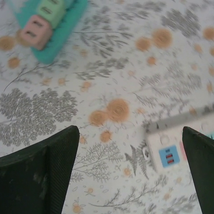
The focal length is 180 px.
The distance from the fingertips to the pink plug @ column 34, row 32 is 21.8 cm.
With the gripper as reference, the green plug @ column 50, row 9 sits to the left.
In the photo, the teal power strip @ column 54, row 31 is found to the left of the gripper.
